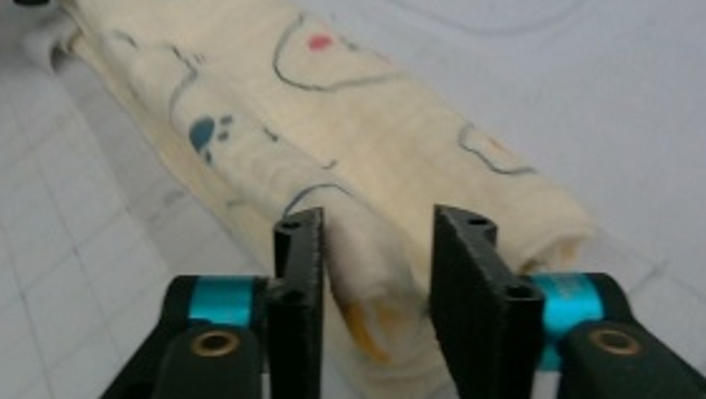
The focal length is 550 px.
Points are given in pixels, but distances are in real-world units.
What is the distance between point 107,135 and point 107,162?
1.7 cm

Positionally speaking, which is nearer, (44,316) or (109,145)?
(44,316)

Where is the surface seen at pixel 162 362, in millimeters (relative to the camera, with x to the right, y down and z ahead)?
(-25, 21, 69)

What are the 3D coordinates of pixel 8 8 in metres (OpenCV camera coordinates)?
(-0.221, -0.122, 0.345)

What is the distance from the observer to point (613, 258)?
12.9 centimetres

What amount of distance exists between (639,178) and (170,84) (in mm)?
144

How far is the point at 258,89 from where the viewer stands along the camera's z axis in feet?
0.596

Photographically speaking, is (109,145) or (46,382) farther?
(109,145)

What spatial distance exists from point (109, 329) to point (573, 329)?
136 millimetres

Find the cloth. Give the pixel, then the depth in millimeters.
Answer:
(293, 94), 176 millimeters

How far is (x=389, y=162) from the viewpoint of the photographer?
0.464ft

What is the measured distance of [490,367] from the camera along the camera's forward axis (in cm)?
7.3

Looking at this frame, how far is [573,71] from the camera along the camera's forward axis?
166 millimetres

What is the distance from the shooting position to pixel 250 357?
6.5cm

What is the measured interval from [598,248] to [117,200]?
0.156 metres

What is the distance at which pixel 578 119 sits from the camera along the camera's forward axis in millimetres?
156

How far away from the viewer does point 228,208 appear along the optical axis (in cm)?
16.4

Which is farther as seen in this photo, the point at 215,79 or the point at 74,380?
the point at 215,79
